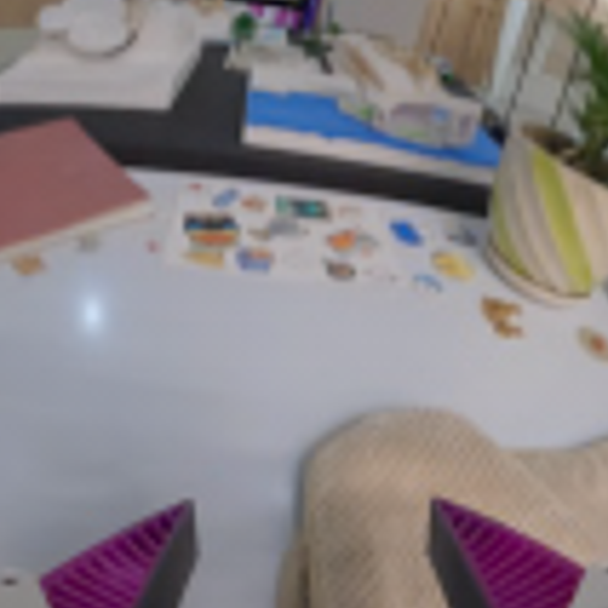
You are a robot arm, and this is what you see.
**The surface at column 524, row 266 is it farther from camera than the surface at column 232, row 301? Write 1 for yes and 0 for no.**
1

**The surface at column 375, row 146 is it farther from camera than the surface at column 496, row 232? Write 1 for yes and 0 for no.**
1

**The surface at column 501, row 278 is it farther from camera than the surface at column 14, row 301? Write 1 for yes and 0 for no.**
1

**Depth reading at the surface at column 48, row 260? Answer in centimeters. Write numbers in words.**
thirty-eight centimetres

